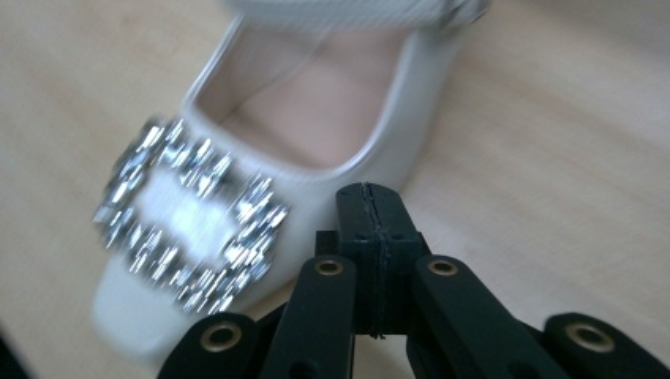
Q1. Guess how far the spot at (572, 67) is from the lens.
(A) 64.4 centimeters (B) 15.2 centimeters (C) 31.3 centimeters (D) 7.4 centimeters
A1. B

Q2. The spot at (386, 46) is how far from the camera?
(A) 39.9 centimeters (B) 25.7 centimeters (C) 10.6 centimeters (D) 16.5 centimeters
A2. D

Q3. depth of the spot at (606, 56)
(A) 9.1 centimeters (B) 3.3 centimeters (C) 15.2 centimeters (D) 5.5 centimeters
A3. C

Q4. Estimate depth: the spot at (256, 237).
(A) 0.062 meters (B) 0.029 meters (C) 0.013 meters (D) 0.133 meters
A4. D

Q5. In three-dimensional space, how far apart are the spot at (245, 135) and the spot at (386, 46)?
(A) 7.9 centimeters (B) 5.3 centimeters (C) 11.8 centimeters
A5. A

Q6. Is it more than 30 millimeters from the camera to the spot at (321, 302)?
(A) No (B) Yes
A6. B

